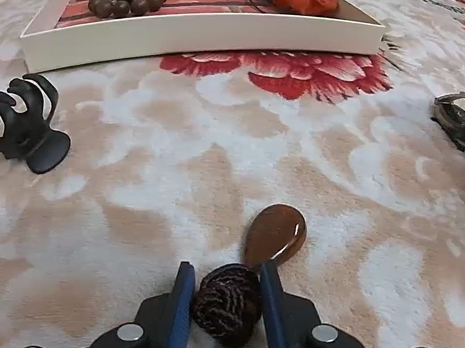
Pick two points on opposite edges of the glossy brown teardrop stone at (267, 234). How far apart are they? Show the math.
True span ≈ 2.4 cm
Edges: (250, 225), (297, 252)
Span in the image = √((297 - 250)² + (252 - 225)²) = 54 px
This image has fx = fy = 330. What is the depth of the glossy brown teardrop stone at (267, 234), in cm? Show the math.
Depth = focal length × true span / span in the image = 330 × 2.4 / 54 = 14.7 cm
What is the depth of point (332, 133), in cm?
19.8
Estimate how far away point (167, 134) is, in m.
0.19
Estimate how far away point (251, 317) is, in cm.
10.4
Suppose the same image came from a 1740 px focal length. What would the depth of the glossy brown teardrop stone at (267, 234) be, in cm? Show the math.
Depth = focal length × true span / span in the image = 1740 × 2.4 / 54 = 77.3 cm
